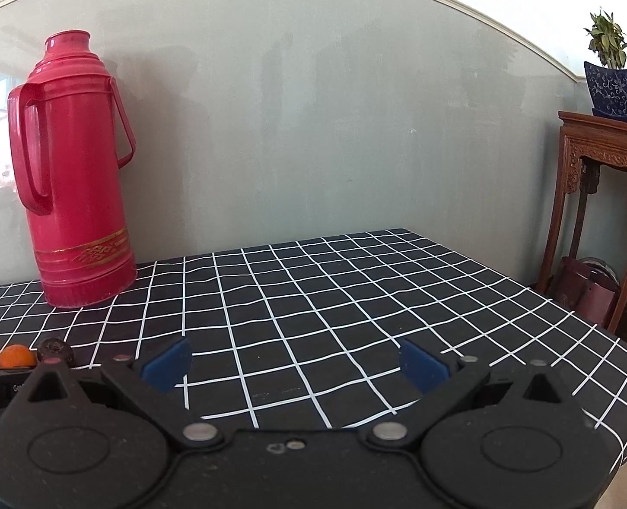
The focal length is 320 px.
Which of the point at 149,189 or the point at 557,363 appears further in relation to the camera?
the point at 149,189

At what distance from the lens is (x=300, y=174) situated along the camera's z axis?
0.545 metres

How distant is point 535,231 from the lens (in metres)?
0.883

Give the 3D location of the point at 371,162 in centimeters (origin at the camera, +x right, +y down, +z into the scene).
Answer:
(11.1, -17.5, 58.9)

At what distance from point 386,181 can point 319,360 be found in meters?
0.442

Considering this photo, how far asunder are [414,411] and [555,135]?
46.82 inches

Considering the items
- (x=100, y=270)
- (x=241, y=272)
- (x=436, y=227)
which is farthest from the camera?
(x=436, y=227)

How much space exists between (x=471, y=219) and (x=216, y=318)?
665 millimetres

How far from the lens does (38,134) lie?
240 millimetres

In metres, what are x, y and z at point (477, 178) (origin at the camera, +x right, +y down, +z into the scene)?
(0.408, -0.188, 0.708)

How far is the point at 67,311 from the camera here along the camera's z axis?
0.310 meters

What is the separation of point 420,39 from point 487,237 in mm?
528

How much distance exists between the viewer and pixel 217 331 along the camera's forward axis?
302 millimetres

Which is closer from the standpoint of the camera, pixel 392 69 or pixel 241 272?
pixel 241 272

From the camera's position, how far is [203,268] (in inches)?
17.66

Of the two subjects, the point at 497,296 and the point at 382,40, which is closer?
the point at 497,296

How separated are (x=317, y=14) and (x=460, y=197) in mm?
512

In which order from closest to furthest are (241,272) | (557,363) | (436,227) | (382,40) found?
(557,363), (241,272), (382,40), (436,227)

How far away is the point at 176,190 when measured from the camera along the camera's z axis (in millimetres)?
475

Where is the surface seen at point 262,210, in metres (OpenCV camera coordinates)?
(-0.087, -0.076, 0.539)

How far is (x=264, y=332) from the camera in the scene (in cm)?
30.3

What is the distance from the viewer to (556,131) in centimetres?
81.0

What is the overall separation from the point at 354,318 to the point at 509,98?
2.583ft
